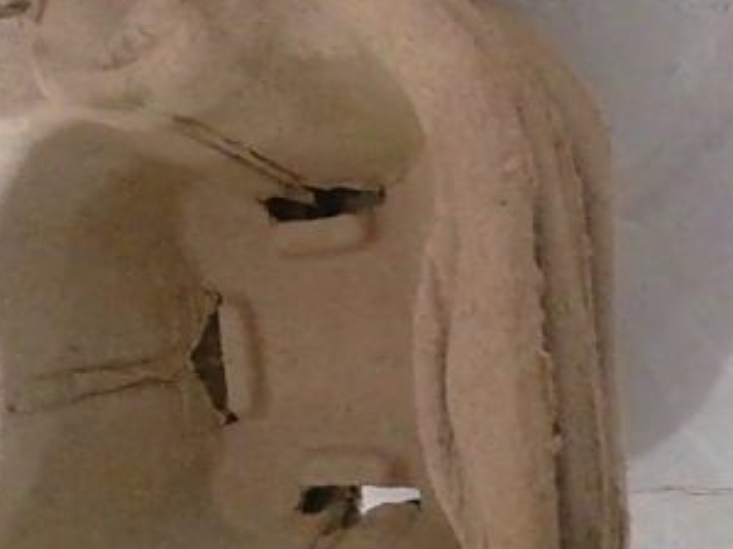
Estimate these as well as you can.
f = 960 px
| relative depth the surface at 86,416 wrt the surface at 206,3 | 35 mm |
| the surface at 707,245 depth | 141 mm |
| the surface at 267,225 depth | 157 mm |
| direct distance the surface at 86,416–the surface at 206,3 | 67 mm |
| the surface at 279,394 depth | 160 mm |
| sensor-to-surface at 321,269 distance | 155 mm |
